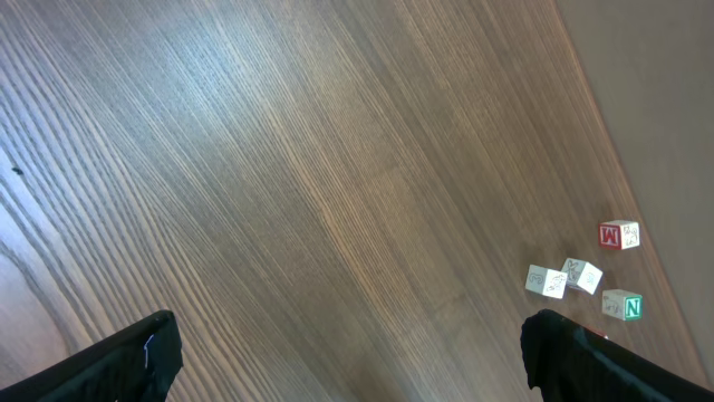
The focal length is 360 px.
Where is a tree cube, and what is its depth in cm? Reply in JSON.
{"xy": [618, 232], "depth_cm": 44.3}
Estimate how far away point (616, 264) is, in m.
0.48
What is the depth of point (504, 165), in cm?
42.5
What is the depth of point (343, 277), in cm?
36.8
